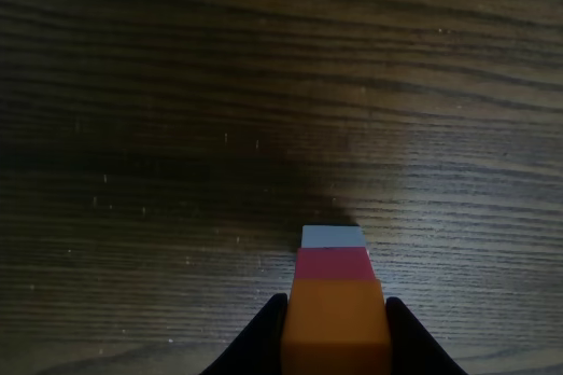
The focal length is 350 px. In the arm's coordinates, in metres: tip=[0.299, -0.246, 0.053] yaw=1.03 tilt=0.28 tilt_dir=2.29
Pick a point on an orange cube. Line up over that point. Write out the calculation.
Orange cube: at (331, 310)
Spot straight below the gripper: (333, 317)
Offset right in the image ≈ -0.001 m
Offset up in the image ≈ 0.006 m
Image right, in the arm's axes = (cos(yaw), sin(yaw)) = (cos(1.03), sin(1.03)) = (0.515, 0.857)
Image up, in the arm's axes = (-sin(yaw), cos(yaw)) = (-0.857, 0.515)
Move = offset right * image right + offset up * image up = -0.001 * (0.515, 0.857) + 0.006 * (-0.857, 0.515) = (-0.006, 0.002) m
Goal = tip + move = (0.299, -0.246) + (-0.006, 0.002) = (0.293, -0.244) m
Length of the move = sqrt((-0.006)^2 + 0.002^2) = 0.006 m
Lined up already (within 0.02 m)? 0.006 < 0.02, so yes
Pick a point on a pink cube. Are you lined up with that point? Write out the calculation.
Pink cube: at (336, 264)
Spot straight below the gripper: (333, 317)
Offset right in the image ≈ 0.002 m
Offset up in the image ≈ 0.006 m
Image right, in the arm's axes = (cos(yaw), sin(yaw)) = (cos(1.03), sin(1.03)) = (0.515, 0.857)
Image up, in the arm's axes = (-sin(yaw), cos(yaw)) = (-0.857, 0.515)
Move = offset right * image right + offset up * image up = 0.002 * (0.515, 0.857) + 0.006 * (-0.857, 0.515) = (-0.004, 0.005) m
Goal = tip + move = (0.299, -0.246) + (-0.004, 0.005) = (0.295, -0.241) m
Length of the move = sqrt((-0.004)^2 + 0.005^2) = 0.006 m
Lined up (within 0.02 m)? 0.006 < 0.02, so yes
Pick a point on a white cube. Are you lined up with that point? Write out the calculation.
White cube: at (331, 236)
Spot straight below the gripper: (333, 317)
Offset right in the image ≈ 0.002 m
Offset up in the image ≈ 0.006 m
Image right, in the arm's axes = (cos(yaw), sin(yaw)) = (cos(1.03), sin(1.03)) = (0.515, 0.857)
Image up, in the arm's axes = (-sin(yaw), cos(yaw)) = (-0.857, 0.515)
Move = offset right * image right + offset up * image up = 0.002 * (0.515, 0.857) + 0.006 * (-0.857, 0.515) = (-0.004, 0.005) m
Goal = tip + move = (0.299, -0.246) + (-0.004, 0.005) = (0.295, -0.241) m
Length of the move = sqrt((-0.004)^2 + 0.005^2) = 0.006 m
Lined up (within 0.02 m)? 0.006 < 0.02, so yes
